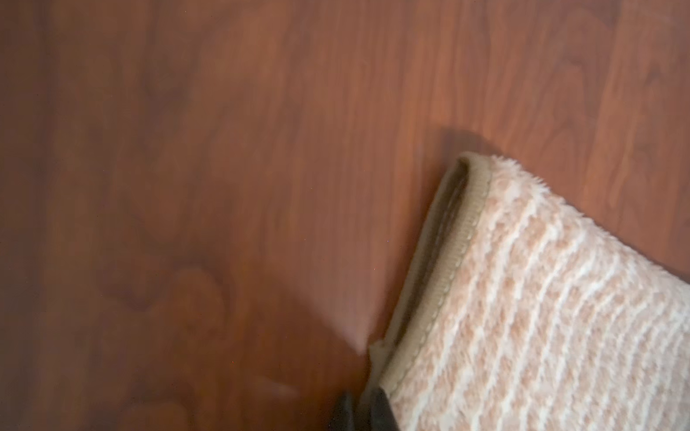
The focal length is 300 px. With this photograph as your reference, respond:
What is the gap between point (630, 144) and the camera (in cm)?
14.1

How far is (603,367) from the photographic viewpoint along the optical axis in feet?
0.404

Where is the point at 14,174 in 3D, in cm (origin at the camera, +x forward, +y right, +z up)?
(6.7, -6.9, 0.8)

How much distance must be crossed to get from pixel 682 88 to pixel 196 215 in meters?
0.249

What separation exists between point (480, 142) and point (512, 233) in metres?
0.034

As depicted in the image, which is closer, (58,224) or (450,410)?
(58,224)

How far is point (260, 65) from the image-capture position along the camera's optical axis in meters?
0.082

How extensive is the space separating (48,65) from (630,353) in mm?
230

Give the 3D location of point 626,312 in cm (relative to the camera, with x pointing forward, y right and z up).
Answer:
(13.0, 13.6, -4.3)

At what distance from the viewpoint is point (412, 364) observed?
9.6cm

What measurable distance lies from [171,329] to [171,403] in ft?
0.062

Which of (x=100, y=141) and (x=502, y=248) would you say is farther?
(x=502, y=248)

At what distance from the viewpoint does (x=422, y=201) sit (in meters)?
0.101

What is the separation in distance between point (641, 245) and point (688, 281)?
2.51 inches

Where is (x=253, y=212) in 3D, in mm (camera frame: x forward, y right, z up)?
(83, -25, 0)

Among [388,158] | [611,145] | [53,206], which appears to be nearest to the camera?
[53,206]

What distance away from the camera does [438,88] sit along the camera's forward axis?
0.101m

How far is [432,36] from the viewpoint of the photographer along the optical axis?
0.324ft

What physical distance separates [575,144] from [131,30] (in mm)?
162

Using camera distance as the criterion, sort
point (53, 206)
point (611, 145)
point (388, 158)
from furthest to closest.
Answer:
point (611, 145)
point (388, 158)
point (53, 206)

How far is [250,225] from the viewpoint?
8.3 centimetres

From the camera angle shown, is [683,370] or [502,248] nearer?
[502,248]

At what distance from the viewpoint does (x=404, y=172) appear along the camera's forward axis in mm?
98
